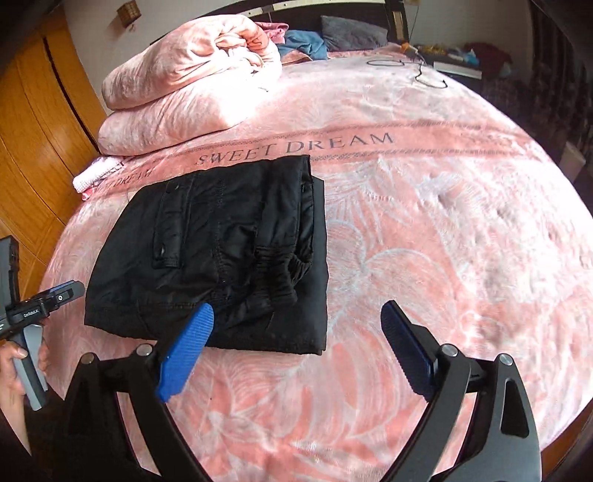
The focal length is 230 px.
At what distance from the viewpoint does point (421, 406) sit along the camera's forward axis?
0.15m

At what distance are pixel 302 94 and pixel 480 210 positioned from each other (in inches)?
23.05

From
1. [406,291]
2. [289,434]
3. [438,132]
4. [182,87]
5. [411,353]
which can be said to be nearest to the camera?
[411,353]

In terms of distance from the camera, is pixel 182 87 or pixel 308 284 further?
pixel 182 87

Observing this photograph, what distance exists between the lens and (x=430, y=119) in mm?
401

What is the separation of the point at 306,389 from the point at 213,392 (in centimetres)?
9.9

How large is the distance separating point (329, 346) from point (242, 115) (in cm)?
59.4

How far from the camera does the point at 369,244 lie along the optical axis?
0.26 meters

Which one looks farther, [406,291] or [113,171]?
[113,171]

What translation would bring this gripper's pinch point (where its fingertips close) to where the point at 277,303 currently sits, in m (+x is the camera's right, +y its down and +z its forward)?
(-0.016, 0.008, 0.037)

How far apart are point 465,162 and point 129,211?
553 millimetres

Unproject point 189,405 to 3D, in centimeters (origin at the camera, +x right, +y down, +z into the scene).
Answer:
(-11.7, 17.7, 18.1)

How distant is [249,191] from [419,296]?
8.05 inches

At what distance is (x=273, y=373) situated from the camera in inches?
7.74

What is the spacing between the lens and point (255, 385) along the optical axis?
0.19 metres

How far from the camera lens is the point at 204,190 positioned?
0.23 m

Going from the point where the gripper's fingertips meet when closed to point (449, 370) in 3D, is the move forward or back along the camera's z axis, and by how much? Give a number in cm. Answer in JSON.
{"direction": "back", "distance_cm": 7.3}

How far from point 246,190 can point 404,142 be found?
31.8cm

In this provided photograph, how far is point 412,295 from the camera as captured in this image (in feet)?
0.69

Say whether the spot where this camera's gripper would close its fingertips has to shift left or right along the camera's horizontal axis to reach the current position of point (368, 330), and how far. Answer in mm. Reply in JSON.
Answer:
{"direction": "right", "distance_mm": 68}

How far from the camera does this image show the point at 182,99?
0.47m

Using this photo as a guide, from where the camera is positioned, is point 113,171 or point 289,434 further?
point 113,171

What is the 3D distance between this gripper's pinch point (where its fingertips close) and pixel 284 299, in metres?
0.04

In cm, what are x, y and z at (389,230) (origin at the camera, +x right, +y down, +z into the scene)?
(11.3, -1.6, 26.3)

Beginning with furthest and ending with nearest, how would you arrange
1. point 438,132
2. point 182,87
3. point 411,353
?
point 182,87, point 438,132, point 411,353

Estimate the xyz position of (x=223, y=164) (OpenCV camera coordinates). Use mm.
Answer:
(-149, -159, 423)

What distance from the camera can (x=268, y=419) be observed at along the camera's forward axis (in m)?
0.17
